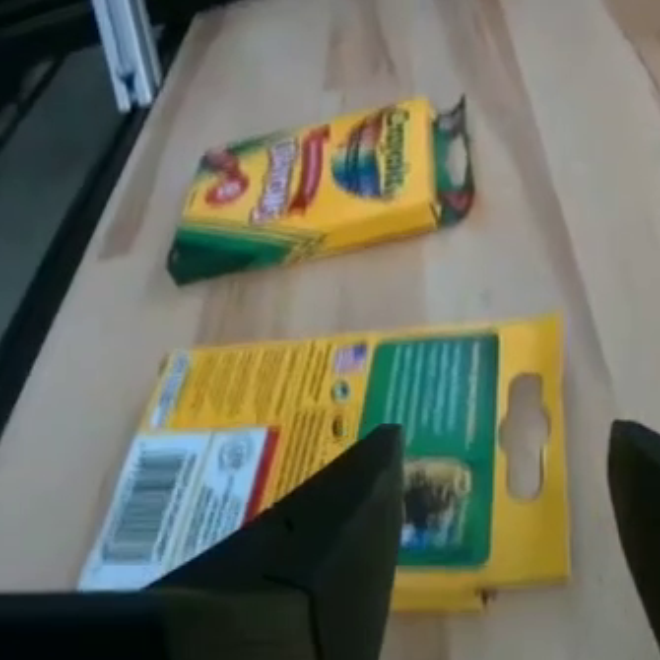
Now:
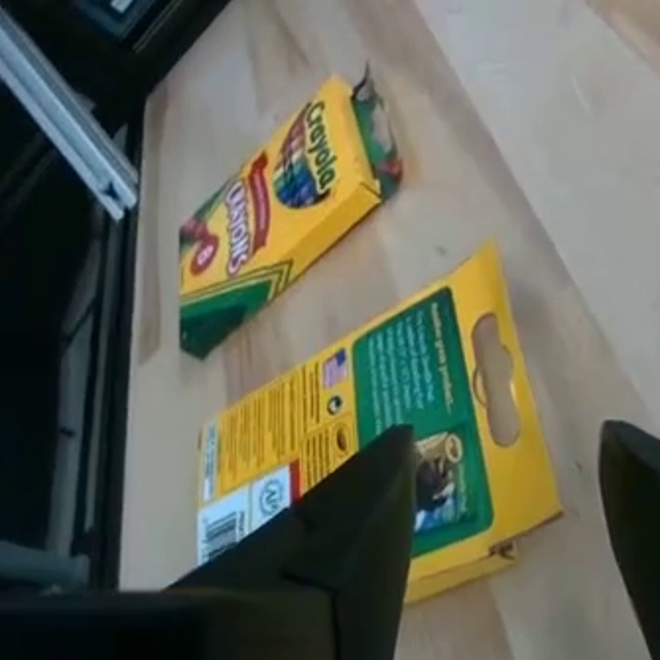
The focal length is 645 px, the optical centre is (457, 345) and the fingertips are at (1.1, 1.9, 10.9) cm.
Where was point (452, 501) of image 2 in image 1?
[446, 529]
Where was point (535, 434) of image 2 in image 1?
[559, 503]
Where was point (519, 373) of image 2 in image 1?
[556, 440]
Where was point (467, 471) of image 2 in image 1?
[471, 508]
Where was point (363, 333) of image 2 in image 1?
[391, 338]
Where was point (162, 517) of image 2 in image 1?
[75, 417]
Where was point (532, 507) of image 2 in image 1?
[534, 564]
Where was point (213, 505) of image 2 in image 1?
[160, 436]
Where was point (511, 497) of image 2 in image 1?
[513, 548]
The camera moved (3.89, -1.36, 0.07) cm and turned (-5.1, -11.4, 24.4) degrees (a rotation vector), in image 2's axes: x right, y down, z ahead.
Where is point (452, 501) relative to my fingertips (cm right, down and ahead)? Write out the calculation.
Match in image 1: (446, 529)
Lens distortion: small
With the camera's turn undone = (446, 529) rotated by (5.1, 11.4, -24.4) degrees = (637, 435)
Shift in x = 637 - 452 = 185 px
Pixels from centre = 637 - 457 = 180 px
Depth = (focal length * move right - pixels from centre * move ahead) / shift = (645 * 3.89 - 180 * 0.07) / 185 = (2509.05 - 12.6) / 185 = 2496.45 / 185 = 13.5 cm
Right of the camera = (x - centre x) * depth / focal length = (452 - 457) * 13.5 / 645 = -0.1 cm
Down from the camera = (y - centre y) * depth / focal length = (501 - 345) * 13.5 / 645 = 3.3 cm
Offset = (right, down, depth) - fingertips = (-0.1, 3.3, 13.5) - (1.1, 1.9, 10.9) = (-1.2, 1.4, 2.6) cm
Between the fingers? no
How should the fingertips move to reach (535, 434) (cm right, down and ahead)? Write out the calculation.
Match in image 1: (559, 503)
Lens distortion: small
With the camera's turn undone = (559, 503) rotated by (5.1, 11.4, -24.4) degrees = (738, 366)
Shift in x = 738 - 535 = 203 px
Pixels from centre = 738 - 457 = 281 px
Depth = (focal length * move right - pixels from centre * move ahead) / shift = (645 * 3.89 - 281 * 0.07) / 203 = (2509.05 - 19.67) / 203 = 2489.38 / 203 = 12.3 cm
Right of the camera = (x - centre x) * depth / focal length = (535 - 457) * 12.3 / 645 = 1.5 cm
Down from the camera = (y - centre y) * depth / focal length = (434 - 345) * 12.3 / 645 = 1.7 cm
Offset = (right, down, depth) - fingertips = (1.5, 1.7, 12.3) - (1.1, 1.9, 10.9) = (0.4, -0.2, 1.4) cm
Between the fingers? maybe
